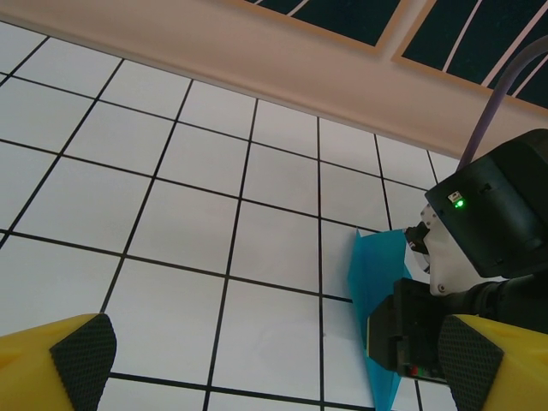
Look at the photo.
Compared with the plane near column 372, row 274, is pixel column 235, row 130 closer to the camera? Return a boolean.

false

